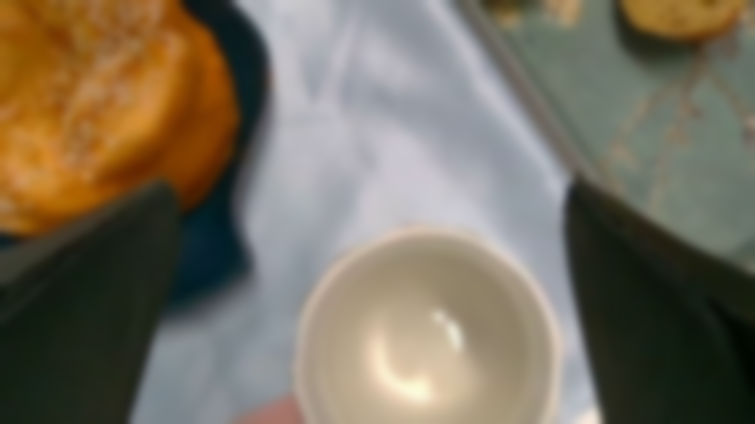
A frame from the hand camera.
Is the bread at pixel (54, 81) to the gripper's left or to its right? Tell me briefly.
Left, that's it.

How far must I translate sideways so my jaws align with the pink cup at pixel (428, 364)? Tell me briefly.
Estimate: 0.7 in right.

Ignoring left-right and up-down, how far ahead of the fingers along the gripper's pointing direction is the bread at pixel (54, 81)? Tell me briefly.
4.3 in along the approach axis.

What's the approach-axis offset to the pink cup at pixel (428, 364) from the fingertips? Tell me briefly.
Still 1.3 in.

